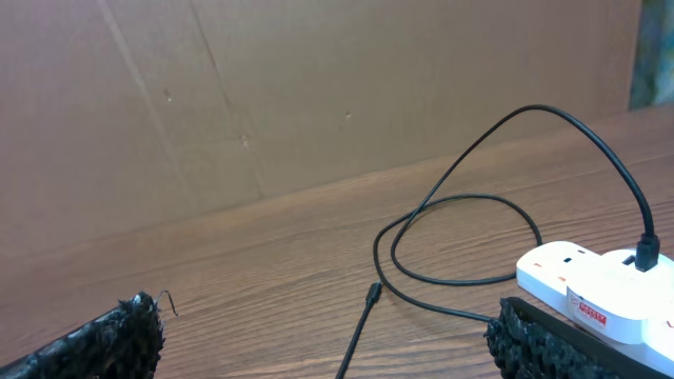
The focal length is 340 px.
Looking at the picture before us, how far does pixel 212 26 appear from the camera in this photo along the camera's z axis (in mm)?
547

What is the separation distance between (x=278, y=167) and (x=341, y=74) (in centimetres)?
20.4

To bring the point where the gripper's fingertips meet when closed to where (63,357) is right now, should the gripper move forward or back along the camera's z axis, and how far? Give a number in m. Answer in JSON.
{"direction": "back", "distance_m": 0.034}

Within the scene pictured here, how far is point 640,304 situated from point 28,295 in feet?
2.609

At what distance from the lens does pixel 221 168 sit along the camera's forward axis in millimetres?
642

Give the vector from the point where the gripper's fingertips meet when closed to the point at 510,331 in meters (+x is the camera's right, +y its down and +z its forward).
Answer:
(0.047, 0.003, -0.004)

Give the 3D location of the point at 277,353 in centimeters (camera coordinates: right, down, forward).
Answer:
(-5.3, 15.7, 32.2)

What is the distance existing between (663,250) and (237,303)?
0.435 meters

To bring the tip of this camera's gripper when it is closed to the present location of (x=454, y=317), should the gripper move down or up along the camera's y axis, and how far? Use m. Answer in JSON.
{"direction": "down", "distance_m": 0.082}

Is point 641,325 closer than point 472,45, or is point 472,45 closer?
point 641,325

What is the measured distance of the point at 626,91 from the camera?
0.579m

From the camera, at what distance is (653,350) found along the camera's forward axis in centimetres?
21.7

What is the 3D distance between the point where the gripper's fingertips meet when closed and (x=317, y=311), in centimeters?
28.0

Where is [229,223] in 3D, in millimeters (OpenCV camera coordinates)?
(-186, 64, 607)

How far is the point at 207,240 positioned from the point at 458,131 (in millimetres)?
475

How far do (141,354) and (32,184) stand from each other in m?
0.783

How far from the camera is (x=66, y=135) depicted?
0.617 metres

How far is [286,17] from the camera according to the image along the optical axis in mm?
540

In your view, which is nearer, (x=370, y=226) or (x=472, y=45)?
(x=370, y=226)

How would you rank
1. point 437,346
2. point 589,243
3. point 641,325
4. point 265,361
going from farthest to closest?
point 589,243, point 265,361, point 437,346, point 641,325

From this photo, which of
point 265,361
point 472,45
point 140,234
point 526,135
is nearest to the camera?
point 265,361

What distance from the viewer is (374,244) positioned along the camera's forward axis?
433 mm

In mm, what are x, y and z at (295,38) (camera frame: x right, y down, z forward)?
(-63, -243, 552)

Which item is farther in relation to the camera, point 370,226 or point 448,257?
point 370,226

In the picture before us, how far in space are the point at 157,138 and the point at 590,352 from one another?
678mm

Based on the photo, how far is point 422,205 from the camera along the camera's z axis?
477mm

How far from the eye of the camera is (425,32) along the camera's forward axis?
54.5 centimetres
